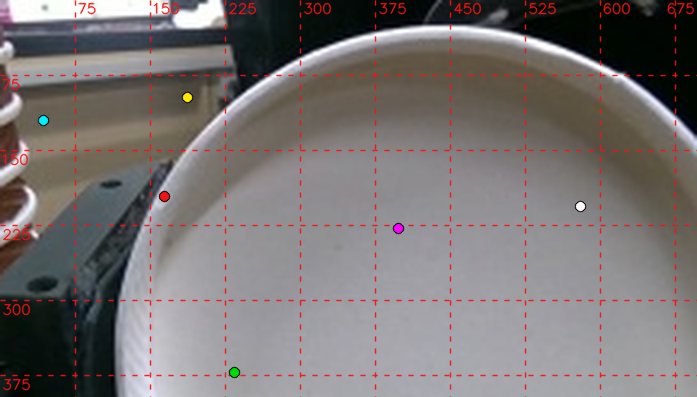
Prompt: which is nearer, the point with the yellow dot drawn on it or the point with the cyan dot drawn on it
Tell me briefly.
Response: The point with the cyan dot drawn on it is nearer.

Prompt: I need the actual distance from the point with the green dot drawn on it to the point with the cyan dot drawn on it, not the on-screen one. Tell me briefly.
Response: About 164.7 centimeters apart.

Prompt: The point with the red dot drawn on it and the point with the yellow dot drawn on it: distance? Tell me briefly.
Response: Estimated: 184.5 centimeters.

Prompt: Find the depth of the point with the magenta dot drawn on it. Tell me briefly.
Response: Approximately 8.9 centimeters.

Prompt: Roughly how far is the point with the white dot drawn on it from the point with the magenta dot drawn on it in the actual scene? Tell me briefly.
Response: Roughly 2.3 centimeters in a straight line.

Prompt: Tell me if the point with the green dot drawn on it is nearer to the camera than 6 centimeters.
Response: No

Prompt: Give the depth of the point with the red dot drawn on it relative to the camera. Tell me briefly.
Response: About 8.3 centimeters.

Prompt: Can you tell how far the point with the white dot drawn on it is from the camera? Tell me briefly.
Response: About 8.8 centimeters.

